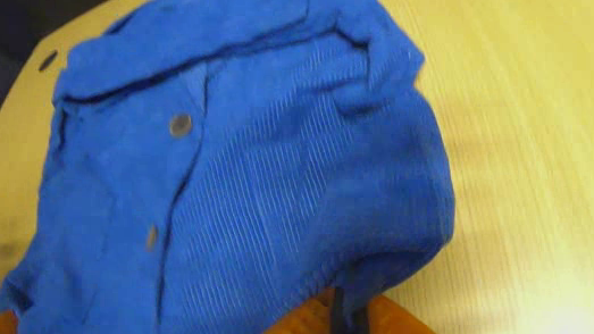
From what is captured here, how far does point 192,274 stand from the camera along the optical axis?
0.234 m

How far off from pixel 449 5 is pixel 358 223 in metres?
0.261

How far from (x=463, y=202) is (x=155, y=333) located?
231 mm

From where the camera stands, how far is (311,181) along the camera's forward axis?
24.5 cm

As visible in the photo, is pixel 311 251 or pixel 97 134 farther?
pixel 97 134

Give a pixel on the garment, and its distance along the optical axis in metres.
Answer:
(245, 163), 0.268 metres

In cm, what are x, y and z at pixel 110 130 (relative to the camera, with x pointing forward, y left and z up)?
(35.2, 20.0, 4.3)

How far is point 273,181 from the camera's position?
254mm

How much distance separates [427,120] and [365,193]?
7.3 cm

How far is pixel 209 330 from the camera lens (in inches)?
8.19

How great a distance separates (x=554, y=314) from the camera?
156mm

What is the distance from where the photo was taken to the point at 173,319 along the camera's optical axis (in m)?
0.220

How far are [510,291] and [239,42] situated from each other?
32.9 cm

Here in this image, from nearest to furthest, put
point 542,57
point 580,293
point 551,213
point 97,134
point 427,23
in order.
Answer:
point 580,293 < point 551,213 < point 542,57 < point 427,23 < point 97,134

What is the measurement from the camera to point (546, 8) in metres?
0.260

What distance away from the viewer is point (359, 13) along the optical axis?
31.4cm

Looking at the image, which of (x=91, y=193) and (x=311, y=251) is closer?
(x=311, y=251)

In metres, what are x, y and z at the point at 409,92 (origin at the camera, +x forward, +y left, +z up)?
(0.253, -0.082, 0.062)
